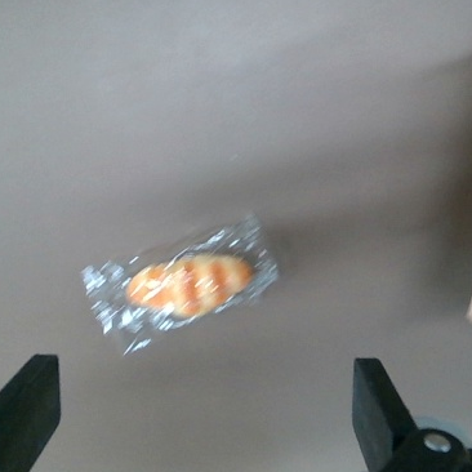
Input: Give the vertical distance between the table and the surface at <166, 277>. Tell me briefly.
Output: Its height is 0.9 inches.
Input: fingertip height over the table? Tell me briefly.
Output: The drop is 14.7 inches.
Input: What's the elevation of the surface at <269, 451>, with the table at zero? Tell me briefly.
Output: Its height is 0.0 inches.
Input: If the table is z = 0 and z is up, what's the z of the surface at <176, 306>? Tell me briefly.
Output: It's 1.2 inches up.
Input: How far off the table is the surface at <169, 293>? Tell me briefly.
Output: Its height is 1.2 inches.
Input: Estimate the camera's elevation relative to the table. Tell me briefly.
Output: The camera is at 20.8 inches.
